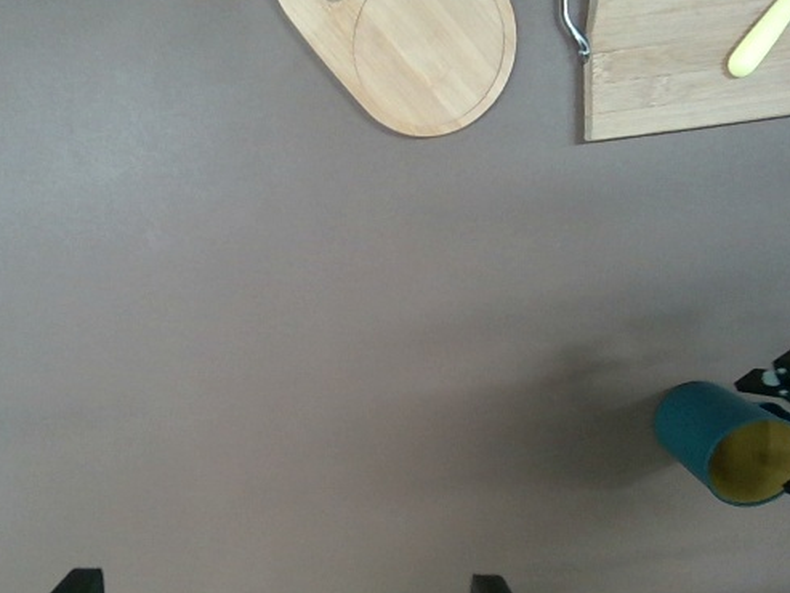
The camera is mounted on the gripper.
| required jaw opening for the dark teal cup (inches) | 3.1 |
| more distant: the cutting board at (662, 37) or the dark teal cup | dark teal cup |
